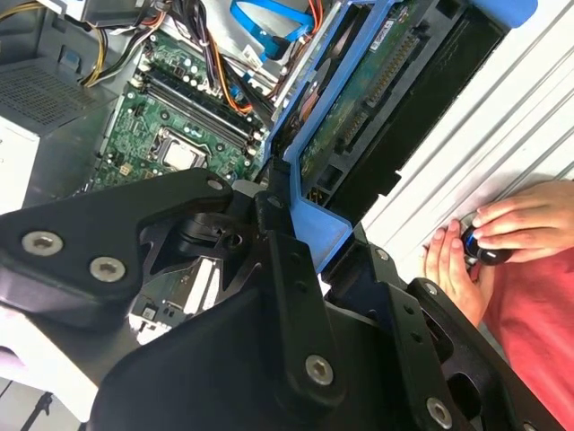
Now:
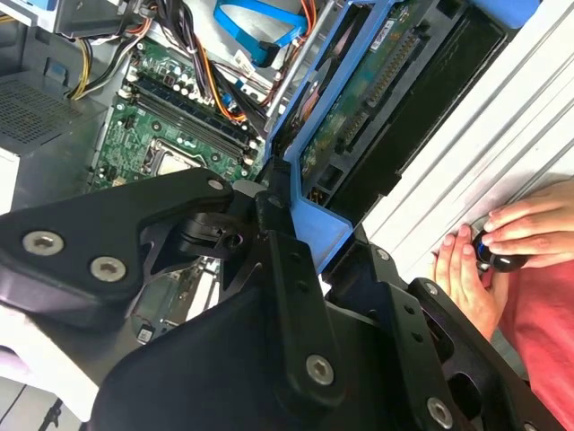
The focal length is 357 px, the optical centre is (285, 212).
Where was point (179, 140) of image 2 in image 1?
[186, 129]
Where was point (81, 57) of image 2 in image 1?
[96, 46]
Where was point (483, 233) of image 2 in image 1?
[472, 228]
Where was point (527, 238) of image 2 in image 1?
[513, 233]
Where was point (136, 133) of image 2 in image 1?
[145, 121]
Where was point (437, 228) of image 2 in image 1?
[428, 222]
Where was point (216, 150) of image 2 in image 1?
[221, 140]
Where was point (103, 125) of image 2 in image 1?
[113, 112]
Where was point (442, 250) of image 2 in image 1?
[432, 243]
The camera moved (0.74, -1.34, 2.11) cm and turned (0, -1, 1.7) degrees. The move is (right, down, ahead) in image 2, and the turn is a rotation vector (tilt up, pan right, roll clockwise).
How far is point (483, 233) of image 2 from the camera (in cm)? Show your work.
In image 1: (472, 228)
Lens distortion: small
With the camera's turn undone = (472, 228) rotated by (0, 1, -1.7) degrees = (480, 222)
Shift in y = 222 − 233 = -11 px
Pixels from centre = 222 − 212 = 10 px
Depth = (focal length × move down − pixels from centre × move ahead) / shift = (357 × (-1.34) − 10 × 2.11) / (-11) = (-478.38 − 21.1) / (-11) = -499.48 / (-11) = 45.4 cm
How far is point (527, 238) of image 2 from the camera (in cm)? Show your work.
In image 1: (513, 233)
Lens distortion: small
With the camera's turn undone = (513, 233) rotated by (0, 1, -1.7) degrees = (522, 226)
Shift in y = 226 − 238 = -12 px
Pixels from centre = 226 − 212 = 14 px
Depth = (focal length × move down − pixels from centre × move ahead) / shift = (357 × (-1.34) − 14 × 2.11) / (-12) = (-478.38 − 29.54) / (-12) = -507.92 / (-12) = 42.3 cm
